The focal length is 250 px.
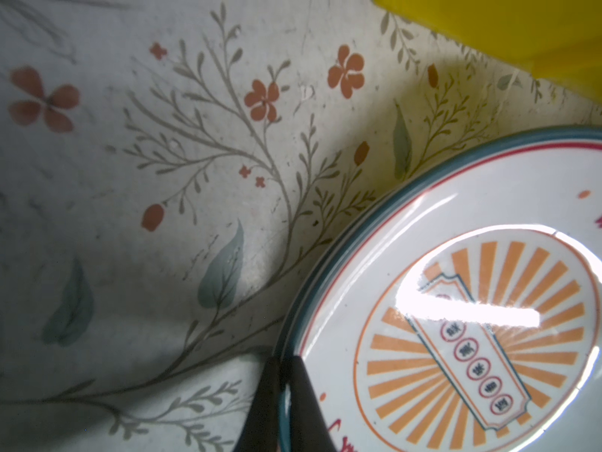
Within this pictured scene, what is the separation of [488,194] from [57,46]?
0.460 ft

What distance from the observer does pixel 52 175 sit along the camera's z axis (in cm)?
6.2

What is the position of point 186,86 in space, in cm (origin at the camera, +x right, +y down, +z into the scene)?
(-3.4, -3.9, 7.3)

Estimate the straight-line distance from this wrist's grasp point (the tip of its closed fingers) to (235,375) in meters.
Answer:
0.024

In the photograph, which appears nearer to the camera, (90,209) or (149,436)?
(90,209)

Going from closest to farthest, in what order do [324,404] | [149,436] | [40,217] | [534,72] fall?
[40,217]
[149,436]
[324,404]
[534,72]

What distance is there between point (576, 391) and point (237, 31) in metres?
0.240

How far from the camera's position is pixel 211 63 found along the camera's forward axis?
74 mm

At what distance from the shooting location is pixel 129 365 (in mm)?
83

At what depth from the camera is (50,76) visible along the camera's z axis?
58 mm

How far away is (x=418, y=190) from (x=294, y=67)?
5.7 centimetres

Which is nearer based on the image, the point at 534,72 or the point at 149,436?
the point at 149,436

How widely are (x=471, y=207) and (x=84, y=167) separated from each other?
0.131 m

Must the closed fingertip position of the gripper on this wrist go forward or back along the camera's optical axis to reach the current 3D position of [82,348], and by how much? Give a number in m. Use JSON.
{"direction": "back", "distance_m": 0.019}

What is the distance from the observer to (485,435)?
15.0 cm

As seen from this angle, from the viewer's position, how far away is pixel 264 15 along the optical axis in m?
0.079

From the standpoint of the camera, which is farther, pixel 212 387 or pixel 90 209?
pixel 212 387

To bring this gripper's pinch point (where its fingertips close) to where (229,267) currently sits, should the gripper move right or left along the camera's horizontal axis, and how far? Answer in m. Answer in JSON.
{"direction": "left", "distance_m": 0.019}

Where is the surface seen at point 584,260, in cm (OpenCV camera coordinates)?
(13.3, 1.5, 13.0)

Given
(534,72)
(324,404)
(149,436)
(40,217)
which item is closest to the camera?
(40,217)

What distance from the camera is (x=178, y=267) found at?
83 millimetres

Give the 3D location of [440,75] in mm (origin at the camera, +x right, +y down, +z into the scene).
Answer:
(63, -64, 121)

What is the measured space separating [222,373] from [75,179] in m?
0.082

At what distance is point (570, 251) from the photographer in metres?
0.125

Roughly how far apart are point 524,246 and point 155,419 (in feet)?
0.546

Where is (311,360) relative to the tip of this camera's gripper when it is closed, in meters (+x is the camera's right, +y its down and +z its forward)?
(0.012, 0.000, 0.009)

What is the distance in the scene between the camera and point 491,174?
0.097m
